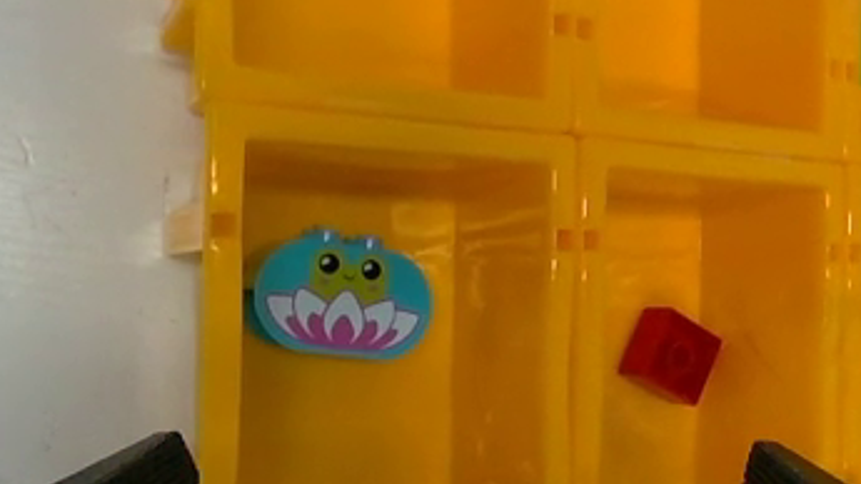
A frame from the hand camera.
When the teal-blue lego at column 340, row 293 is spotted after the red lego at column 670, row 355 during a straight side-to-side glance across the photo, toward which side, left or right, is the glance moving?
Answer:
left
If this photo were flipped top-to-bottom, would the teal-blue lego at column 340, row 293 be to the right or left of the red lego at column 670, row 355?
Answer:
left
